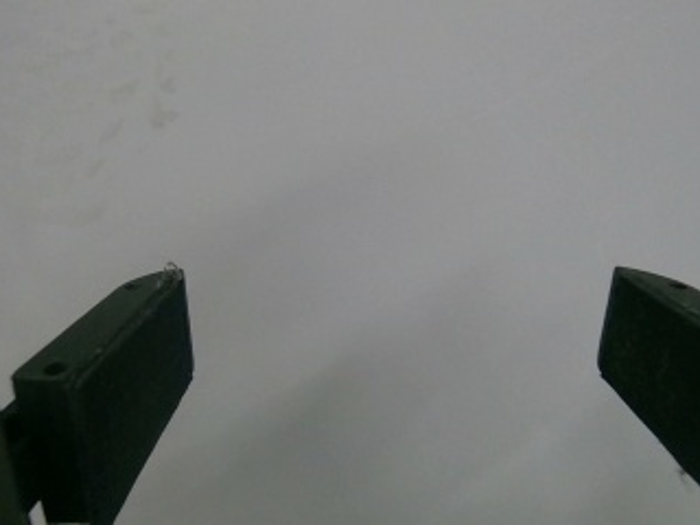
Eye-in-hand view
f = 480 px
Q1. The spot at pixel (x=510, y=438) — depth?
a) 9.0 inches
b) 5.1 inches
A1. b)

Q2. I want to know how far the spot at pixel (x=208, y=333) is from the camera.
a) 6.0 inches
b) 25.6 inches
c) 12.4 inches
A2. a)

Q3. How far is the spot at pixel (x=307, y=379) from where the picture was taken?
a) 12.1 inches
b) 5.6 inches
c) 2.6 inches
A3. b)

